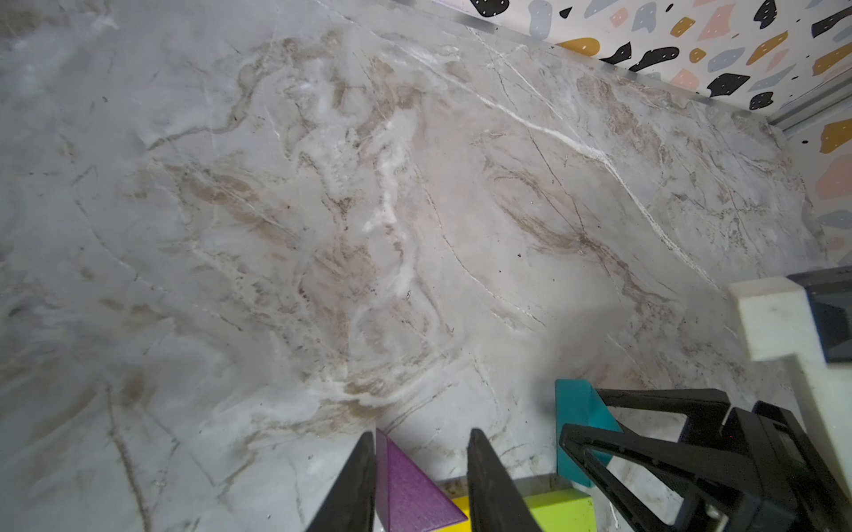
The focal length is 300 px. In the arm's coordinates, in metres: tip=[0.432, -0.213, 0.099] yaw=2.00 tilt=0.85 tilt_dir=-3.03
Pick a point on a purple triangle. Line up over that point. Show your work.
Purple triangle: at (405, 484)
Going straight down, the gripper lands at: (371, 418)
Error right in the image ~ 0.013 m
Error up in the image ~ -0.025 m
Image right, in the arm's axes = (cos(yaw), sin(yaw)) = (cos(2.00), sin(2.00)) = (-0.416, 0.909)
Image up, in the arm's axes = (-sin(yaw), cos(yaw)) = (-0.909, -0.416)
Move = error right * image right + error up * image up = 0.013 * (-0.416, 0.909) + (-0.025) * (-0.909, -0.416) = (0.017, 0.022) m
Goal = tip + move = (0.432, -0.213) + (0.017, 0.022) = (0.449, -0.191) m
Distance to move = sqrt(0.017**2 + 0.022**2) = 0.028 m
Already lined up (within 0.02 m)? 0.028 >= 0.02, so no
